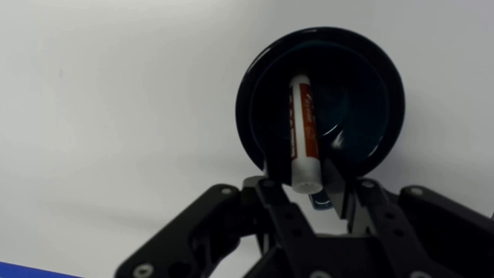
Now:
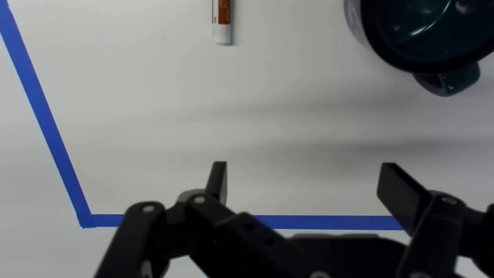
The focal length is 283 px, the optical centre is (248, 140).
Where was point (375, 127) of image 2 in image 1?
hidden
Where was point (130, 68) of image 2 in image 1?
[15, 94]
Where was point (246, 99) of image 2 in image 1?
[138, 157]
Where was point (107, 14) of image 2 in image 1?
[2, 33]
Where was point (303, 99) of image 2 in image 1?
[197, 172]
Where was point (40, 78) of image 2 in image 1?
out of view
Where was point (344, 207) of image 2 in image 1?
out of view
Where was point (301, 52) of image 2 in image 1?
[201, 125]
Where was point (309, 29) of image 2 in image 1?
[212, 105]
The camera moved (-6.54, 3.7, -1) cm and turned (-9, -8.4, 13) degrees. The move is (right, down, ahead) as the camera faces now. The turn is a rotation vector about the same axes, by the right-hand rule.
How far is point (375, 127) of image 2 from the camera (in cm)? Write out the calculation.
Match in image 1: hidden, so can't triangulate
Depth by eye ≈ 31.1 cm
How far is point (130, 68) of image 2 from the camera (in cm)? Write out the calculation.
Match in image 1: (15, 94)
Lens distortion: small
Without the rotation = (15, 94) rotated by (9, 8.4, -13) degrees = (65, 100)
Parallax in x = 65 - 130 = -65 px
Pixels from centre = 65 - 248 = -183 px
Depth = (focal length × move right - pixels from centre × move ahead) / parallax = (283 × (-6.54) - (-183) × (-1)) / (-65) = (-1850.82 - 183) / (-65) = -2033.82 / (-65) = 31.3 cm
